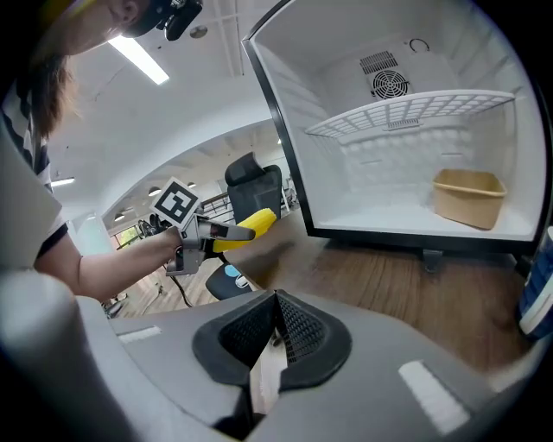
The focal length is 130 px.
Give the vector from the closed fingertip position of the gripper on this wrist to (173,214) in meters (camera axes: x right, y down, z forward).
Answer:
(-0.151, -0.065, 0.062)

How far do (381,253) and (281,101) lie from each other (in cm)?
30.9

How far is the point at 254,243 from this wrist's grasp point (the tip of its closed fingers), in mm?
301

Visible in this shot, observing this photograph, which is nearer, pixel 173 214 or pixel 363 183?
pixel 173 214

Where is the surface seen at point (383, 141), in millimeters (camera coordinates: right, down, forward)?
(266, -203, 241)

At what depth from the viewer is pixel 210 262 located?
2116 mm

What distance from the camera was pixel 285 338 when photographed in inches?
3.14

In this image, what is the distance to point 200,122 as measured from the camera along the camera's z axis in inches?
80.27

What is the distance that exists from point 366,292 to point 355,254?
0.082 metres

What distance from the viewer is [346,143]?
0.307m

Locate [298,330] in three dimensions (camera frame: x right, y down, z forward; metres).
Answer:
(0.014, 0.070, 0.069)

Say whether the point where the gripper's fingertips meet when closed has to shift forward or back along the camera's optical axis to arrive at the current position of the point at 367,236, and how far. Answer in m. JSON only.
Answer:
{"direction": "forward", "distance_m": 0.077}

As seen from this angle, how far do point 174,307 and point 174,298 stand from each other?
228mm

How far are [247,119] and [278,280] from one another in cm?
304.4

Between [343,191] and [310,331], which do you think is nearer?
[310,331]

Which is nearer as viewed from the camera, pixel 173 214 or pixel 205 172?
pixel 173 214

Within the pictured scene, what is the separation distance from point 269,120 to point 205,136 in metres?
1.370

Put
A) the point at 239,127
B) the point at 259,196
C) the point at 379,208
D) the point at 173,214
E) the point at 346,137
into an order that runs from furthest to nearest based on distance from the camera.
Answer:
the point at 239,127 > the point at 259,196 > the point at 346,137 > the point at 379,208 > the point at 173,214

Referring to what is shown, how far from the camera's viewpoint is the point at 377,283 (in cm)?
14.2

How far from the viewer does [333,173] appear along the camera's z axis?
27.9 centimetres

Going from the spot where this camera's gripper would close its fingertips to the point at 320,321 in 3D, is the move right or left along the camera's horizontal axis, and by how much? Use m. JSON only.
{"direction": "right", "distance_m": 0.030}

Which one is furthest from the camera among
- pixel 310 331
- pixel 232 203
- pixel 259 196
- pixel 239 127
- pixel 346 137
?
pixel 239 127

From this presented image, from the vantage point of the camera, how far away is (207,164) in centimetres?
377.4

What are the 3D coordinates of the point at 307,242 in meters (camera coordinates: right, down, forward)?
(0.073, 0.048, 0.309)

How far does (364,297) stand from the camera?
0.134m

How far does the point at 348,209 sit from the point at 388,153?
0.194m

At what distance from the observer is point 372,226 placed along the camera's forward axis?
17.7 centimetres
